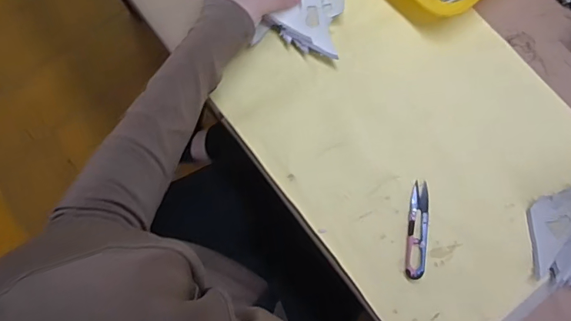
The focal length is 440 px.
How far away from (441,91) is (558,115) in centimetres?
13.5

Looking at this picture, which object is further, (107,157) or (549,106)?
(549,106)

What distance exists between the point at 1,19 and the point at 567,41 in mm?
1476

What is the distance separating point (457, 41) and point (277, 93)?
21.7 centimetres

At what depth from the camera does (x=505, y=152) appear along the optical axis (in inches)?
18.49

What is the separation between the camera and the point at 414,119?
1.593ft

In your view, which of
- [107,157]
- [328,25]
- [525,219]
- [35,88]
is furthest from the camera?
[35,88]

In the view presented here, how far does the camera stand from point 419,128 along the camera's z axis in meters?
0.483

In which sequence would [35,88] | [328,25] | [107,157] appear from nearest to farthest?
1. [107,157]
2. [328,25]
3. [35,88]

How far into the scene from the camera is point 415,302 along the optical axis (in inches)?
17.43

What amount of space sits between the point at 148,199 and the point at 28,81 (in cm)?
107.1

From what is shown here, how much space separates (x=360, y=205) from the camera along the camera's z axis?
471 mm

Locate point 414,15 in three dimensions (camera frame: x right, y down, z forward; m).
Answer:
(0.151, -0.169, 0.500)

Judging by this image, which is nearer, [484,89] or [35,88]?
[484,89]

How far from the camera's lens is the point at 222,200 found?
58.5cm

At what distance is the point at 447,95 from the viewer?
1.588 ft

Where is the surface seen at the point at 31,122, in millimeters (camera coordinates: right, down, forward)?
(-675, -104, 1231)

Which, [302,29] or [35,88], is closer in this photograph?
[302,29]

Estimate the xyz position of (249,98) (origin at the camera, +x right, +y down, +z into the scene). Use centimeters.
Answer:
(-3.9, -6.9, 49.5)

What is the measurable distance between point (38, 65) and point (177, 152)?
1.073 m

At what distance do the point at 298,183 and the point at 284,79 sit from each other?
121 mm

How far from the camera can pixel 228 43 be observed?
446mm

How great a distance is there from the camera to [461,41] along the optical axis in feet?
1.624
